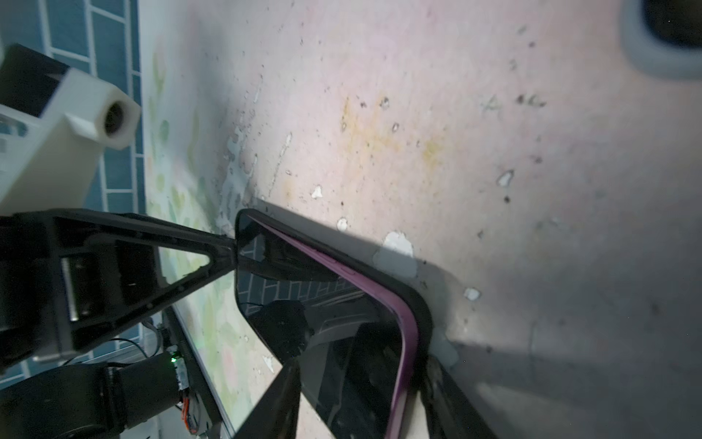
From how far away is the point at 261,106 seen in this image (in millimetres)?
157

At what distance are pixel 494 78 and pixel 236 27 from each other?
177mm

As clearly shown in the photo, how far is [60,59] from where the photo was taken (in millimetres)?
344

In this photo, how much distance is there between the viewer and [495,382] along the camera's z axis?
0.081 m

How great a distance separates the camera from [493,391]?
0.082 metres

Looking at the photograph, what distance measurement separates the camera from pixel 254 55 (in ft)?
0.514

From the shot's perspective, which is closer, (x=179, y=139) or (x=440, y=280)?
(x=440, y=280)

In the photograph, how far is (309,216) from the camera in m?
0.136

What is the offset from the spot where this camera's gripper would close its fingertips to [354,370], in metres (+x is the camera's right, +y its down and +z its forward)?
(0.000, 0.009, 0.018)

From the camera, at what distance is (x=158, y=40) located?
28.5cm

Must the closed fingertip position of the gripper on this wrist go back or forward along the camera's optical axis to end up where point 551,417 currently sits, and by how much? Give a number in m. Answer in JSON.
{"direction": "back", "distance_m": 0.022}

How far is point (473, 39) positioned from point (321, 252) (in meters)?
0.096

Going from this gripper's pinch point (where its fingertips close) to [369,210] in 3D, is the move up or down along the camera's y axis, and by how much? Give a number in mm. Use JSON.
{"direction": "up", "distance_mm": 58}

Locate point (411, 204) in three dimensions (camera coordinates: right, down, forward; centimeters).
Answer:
(2.1, -0.9, 9.4)

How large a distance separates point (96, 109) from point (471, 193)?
17.6 cm

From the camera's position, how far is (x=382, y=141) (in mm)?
100

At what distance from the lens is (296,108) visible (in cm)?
13.4

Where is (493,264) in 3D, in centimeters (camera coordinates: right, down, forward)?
(4.3, 1.0, 7.8)

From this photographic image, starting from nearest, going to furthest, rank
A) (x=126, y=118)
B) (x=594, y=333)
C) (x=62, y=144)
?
(x=594, y=333) → (x=62, y=144) → (x=126, y=118)

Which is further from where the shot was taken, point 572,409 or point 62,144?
point 62,144

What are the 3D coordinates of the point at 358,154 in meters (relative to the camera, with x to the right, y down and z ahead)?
(0.001, -0.031, 0.109)

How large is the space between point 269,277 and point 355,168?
3.42 inches

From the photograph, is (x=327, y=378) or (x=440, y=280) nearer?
(x=440, y=280)

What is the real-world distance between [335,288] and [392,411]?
0.163 feet

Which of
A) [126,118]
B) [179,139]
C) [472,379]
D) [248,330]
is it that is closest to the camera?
[472,379]

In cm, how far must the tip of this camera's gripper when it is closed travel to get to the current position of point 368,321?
1.8

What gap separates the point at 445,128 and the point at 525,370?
0.247ft
